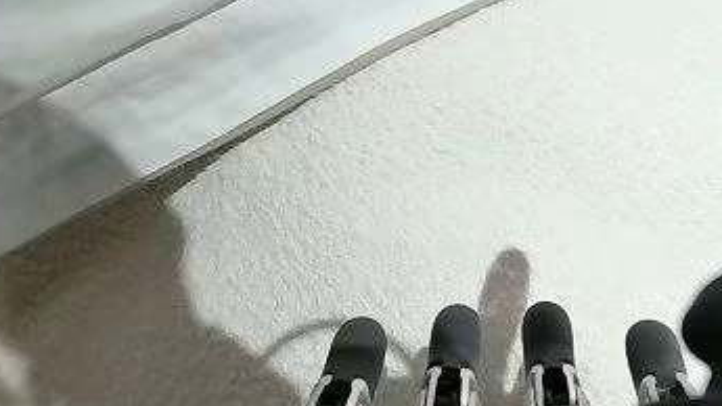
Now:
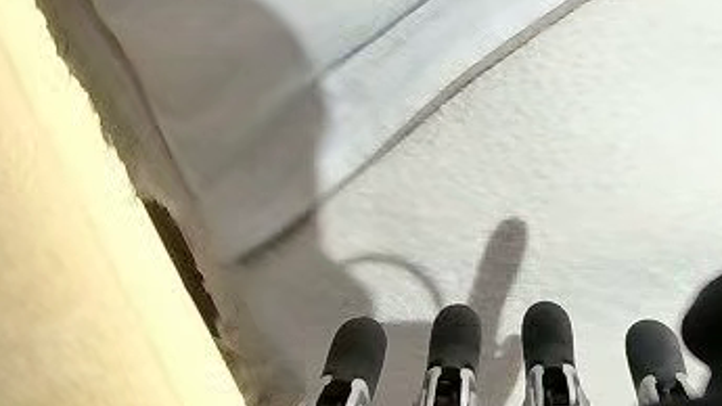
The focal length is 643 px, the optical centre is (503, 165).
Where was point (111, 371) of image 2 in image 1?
out of view
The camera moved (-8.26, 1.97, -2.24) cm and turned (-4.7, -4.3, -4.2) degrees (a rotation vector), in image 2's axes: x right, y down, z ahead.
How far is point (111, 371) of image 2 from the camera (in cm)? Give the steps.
In image 1: out of view, so can't triangulate
Estimated depth ≈ 56.6 cm
